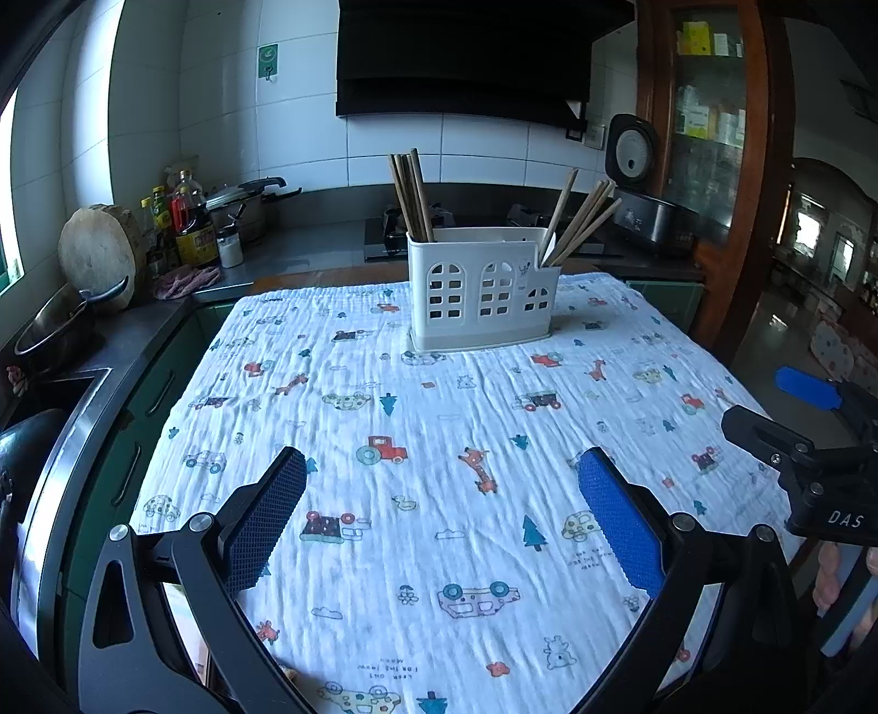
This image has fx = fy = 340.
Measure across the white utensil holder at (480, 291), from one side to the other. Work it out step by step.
Actual size ≈ 15.5 cm
Edges: (482, 228), (487, 347)
Apparent size = √((487 − 482)² + (347 − 228)²) = 119 px
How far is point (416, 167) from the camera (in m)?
0.35
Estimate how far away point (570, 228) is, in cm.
36.5
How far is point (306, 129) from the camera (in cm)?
89.3
